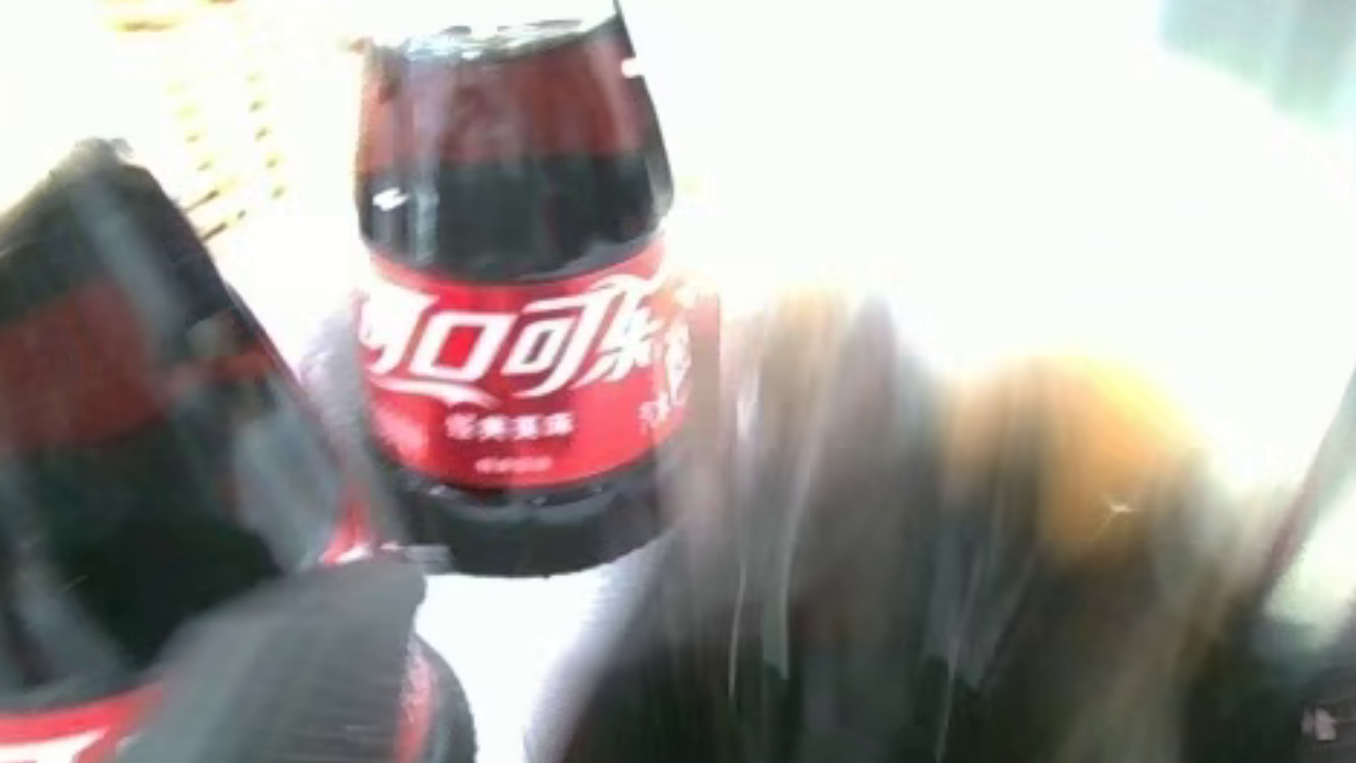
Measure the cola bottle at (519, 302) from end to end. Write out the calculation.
Physical size ~ 7.5 cm
Opposite edges: (452, 28), (584, 564)
Size in the image = sqrt((584 - 452)**2 + (564 - 28)**2) = 552 px
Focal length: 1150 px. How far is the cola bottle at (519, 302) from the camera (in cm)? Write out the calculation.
Depth = focal length * physical size / size in the image = 1150 * 7.5 / 552 = 15.6 cm
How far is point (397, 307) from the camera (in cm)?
15.8
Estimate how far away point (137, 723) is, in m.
0.068
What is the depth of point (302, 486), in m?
0.112
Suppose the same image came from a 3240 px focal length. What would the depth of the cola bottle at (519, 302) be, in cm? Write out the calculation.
Depth = focal length * physical size / size in the image = 3240 * 7.5 / 552 = 44.0 cm
